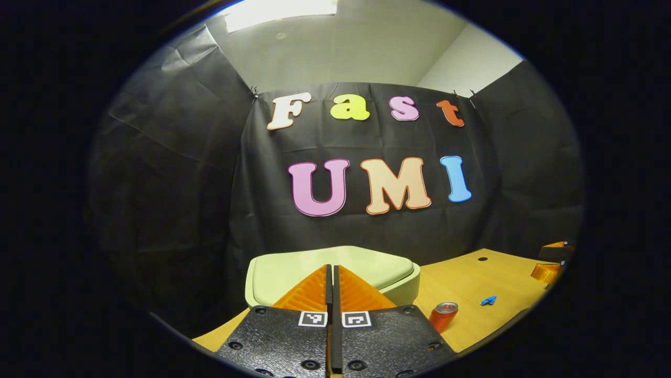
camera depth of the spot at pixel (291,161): 76 cm
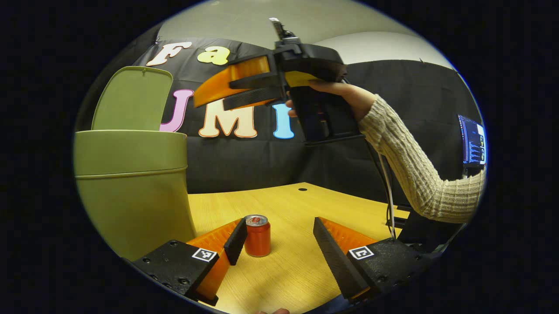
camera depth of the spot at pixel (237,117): 72 cm
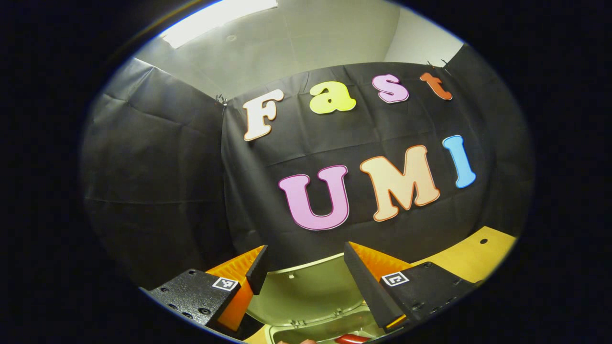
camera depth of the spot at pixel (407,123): 54 cm
